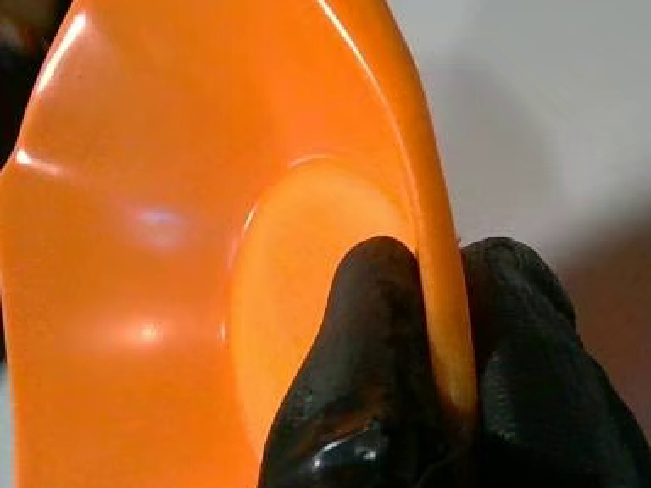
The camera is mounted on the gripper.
(1) Tell me the distance from the viewpoint to the point at (x=53, y=453). Measure in inches. Number only.
Solution: 8.3
(2) Tell me the depth offset from the point at (x=446, y=275) to the point at (x=555, y=217). Measure in inches. Number only.
Solution: 5.3
(3) Assess if the point at (x=189, y=443) is at a larger distance from the camera than the point at (x=473, y=356). Reply YES or NO.
Solution: YES.
(4) How far off is the point at (x=53, y=453) from the point at (x=555, y=217)? Measure in inches. Number only.
Solution: 6.4
